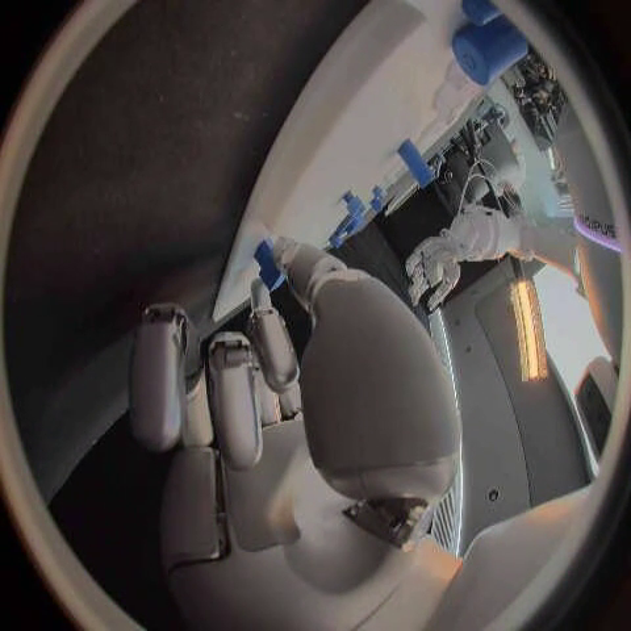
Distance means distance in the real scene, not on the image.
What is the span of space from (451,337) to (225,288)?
268.4 centimetres

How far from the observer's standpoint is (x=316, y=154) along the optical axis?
0.068 metres

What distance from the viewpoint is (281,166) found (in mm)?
73

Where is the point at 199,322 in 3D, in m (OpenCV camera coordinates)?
(-0.112, 0.005, 0.157)

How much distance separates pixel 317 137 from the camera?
0.202 ft

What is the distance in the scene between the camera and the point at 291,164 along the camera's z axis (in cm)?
7.2

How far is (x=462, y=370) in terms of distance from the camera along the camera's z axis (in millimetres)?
1512

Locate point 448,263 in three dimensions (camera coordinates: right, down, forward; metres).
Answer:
(0.322, -0.098, 0.332)

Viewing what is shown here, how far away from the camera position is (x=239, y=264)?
4.96 inches

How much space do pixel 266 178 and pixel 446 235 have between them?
43.9 centimetres

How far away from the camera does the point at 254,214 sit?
0.092 m

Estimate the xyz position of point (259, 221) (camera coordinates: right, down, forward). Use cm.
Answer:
(-3.1, -4.7, 10.1)

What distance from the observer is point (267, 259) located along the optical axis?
126 mm

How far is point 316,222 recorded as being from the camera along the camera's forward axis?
167 millimetres

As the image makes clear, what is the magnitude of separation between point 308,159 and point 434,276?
16.31 inches
